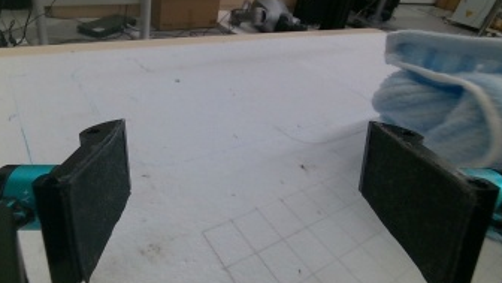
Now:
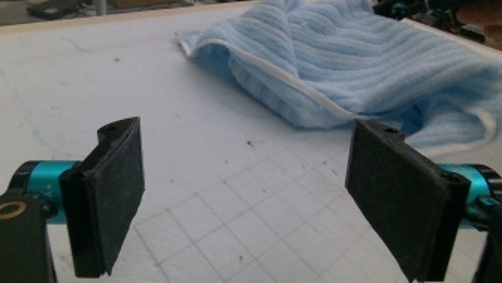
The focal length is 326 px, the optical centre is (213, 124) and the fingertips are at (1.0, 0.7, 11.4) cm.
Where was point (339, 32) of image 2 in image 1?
[385, 67]
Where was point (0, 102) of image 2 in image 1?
[80, 112]
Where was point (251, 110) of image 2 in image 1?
[304, 136]
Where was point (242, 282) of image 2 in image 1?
out of view
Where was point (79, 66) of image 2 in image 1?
[145, 84]
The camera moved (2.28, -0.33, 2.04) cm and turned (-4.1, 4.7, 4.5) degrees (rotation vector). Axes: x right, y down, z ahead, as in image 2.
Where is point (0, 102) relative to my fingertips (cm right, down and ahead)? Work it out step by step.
In image 1: (80, 112)
Lens distortion: small
Corrected for the turn = (80, 112) rotated by (4.1, -4.7, -4.5) degrees = (46, 100)
Parallax in x = 46 - 0 = 46 px
Pixels from centre = 46 - 213 = -167 px
Depth = (focal length * move right - pixels from centre * move ahead) / parallax = (326 * 2.28 - (-167) * 2.04) / 46 = (743.28 - (-340.68)) / 46 = 1083.96 / 46 = 23.6 cm
Right of the camera ≈ -15.7 cm
Down from the camera ≈ -1.6 cm
From the fingertips = (right, down, depth) - fingertips = (-15.7, -1.6, 23.6) - (1.0, 0.7, 11.4) = (-16.7, -2.3, 12.2) cm
Between the fingers? no
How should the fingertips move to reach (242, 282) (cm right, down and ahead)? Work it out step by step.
In image 1: out of view, so can't triangulate
Depth ≈ 14.6 cm
Right of the camera = (x - centre x) * depth / focal length = (242 - 213) * 14.6 / 326 = 1.3 cm
Down from the camera = (y - centre y) * depth / focal length = (282 - 124) * 14.6 / 326 = 7.1 cm
From the fingertips = (right, down, depth) - fingertips = (1.3, 7.1, 14.6) - (1.0, 0.7, 11.4) = (0.3, 6.4, 3.2) cm
Between the fingers? no
